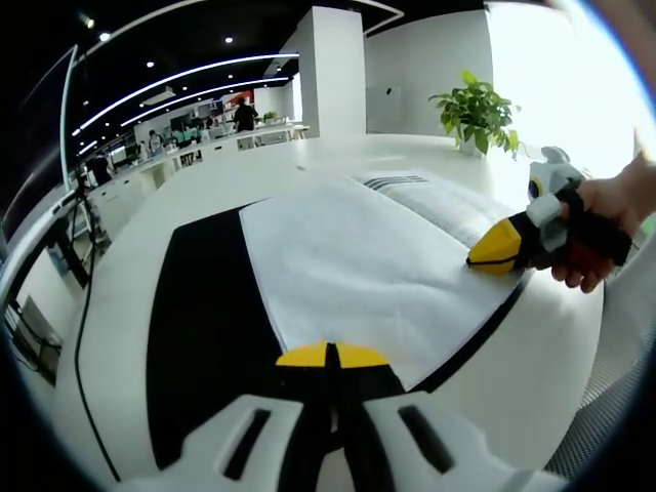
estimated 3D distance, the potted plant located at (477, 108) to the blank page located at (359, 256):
0.827 m.
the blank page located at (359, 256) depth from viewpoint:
0.189 m.
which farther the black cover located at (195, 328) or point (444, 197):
Point (444, 197).
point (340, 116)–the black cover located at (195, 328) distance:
3.024 m.
